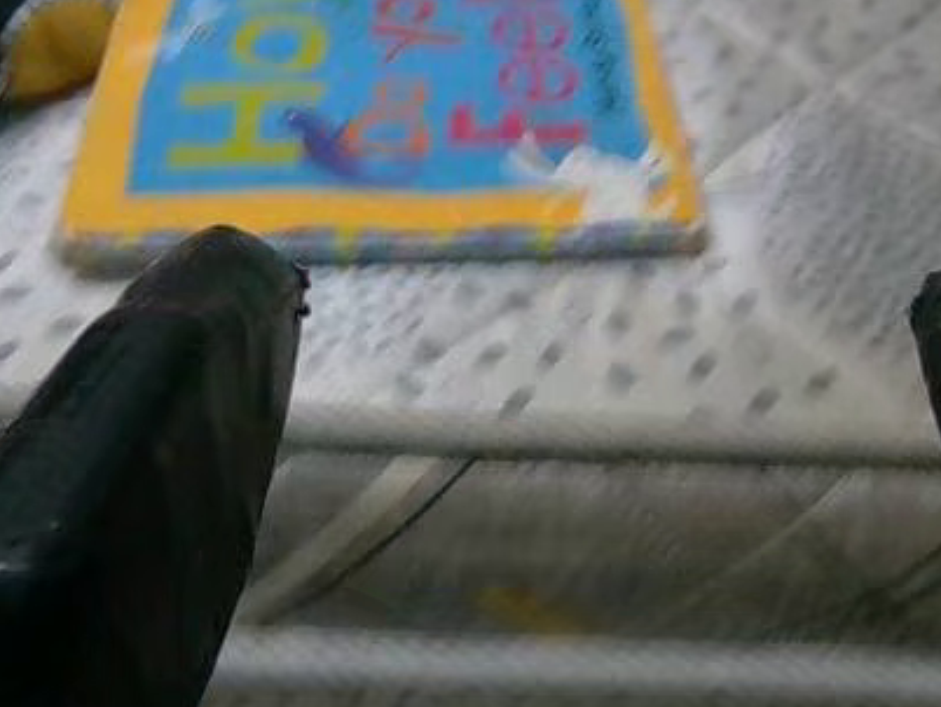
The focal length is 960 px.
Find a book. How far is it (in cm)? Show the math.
Pixel: (385, 85)
Edge pixels: (91, 91), (664, 70)
Size in pixels = sqrt((664 - 91)^2 + (91 - 70)^2) = 573 px
Real size: about 19.0 cm
Depth = focal length * real size / size in pixels = 960 * 19.0 / 573 = 31.8 cm
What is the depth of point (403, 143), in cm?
30.4
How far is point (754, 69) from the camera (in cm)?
34.6
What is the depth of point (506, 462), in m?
0.24
